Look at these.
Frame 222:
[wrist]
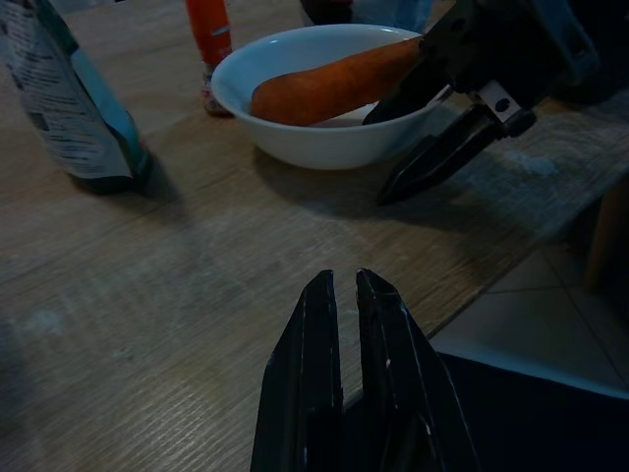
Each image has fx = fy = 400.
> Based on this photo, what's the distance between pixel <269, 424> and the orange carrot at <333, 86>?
Straight line: 0.219 metres.
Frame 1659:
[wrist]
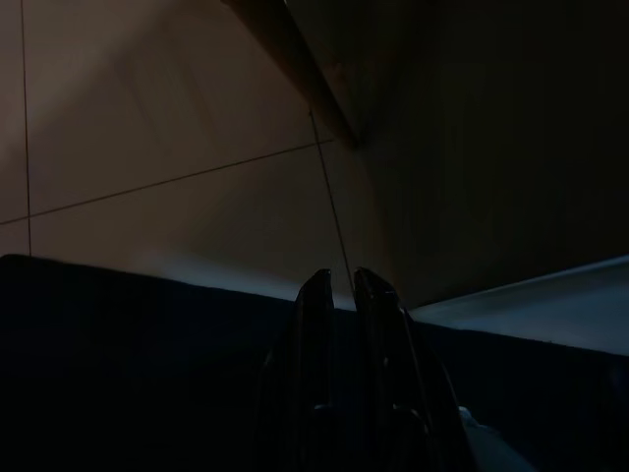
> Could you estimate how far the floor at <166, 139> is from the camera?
Estimated at 0.775 metres.
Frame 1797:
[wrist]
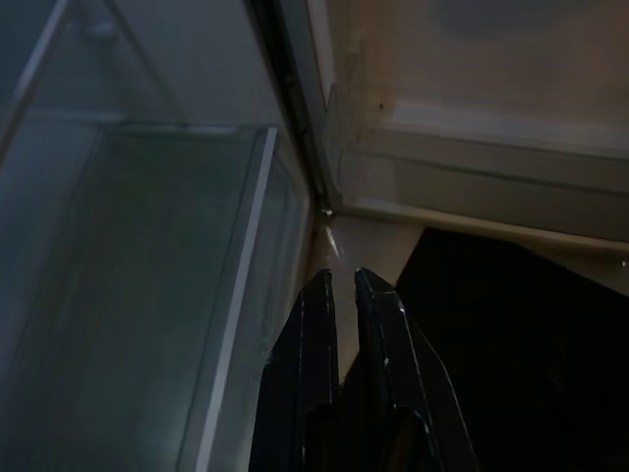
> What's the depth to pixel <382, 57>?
About 0.370 metres from the camera.
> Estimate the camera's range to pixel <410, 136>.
About 0.445 metres.
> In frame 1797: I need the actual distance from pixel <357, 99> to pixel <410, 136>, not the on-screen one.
Close to 0.075 metres.
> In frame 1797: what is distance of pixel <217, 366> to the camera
Estimated at 0.455 metres.
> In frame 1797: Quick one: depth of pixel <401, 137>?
It's about 0.448 metres away.
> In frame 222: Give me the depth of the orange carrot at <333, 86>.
Close to 0.244 metres.
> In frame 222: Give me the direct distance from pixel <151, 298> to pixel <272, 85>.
That's roughly 0.148 metres.
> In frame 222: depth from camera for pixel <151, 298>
I'd say 0.199 metres.
